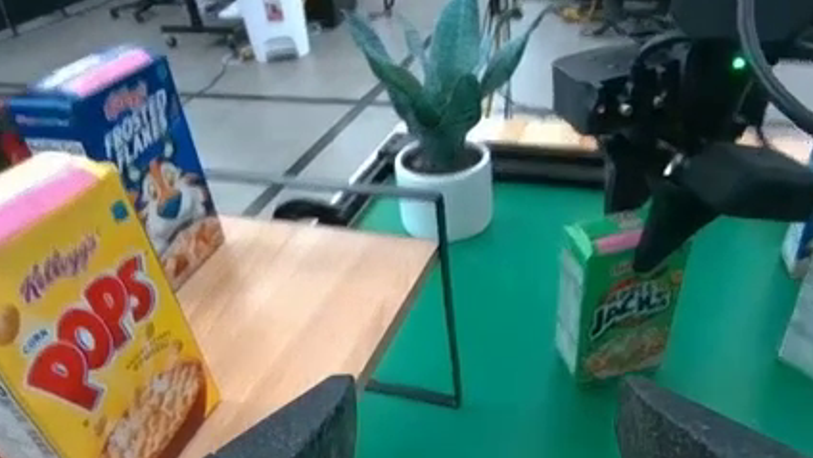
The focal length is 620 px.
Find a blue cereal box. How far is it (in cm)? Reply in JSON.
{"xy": [100, 112], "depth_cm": 29.8}
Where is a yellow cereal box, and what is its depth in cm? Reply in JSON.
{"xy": [18, 278], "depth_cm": 19.3}
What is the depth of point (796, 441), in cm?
42.0
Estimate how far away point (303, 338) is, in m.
0.325
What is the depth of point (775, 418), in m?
0.436
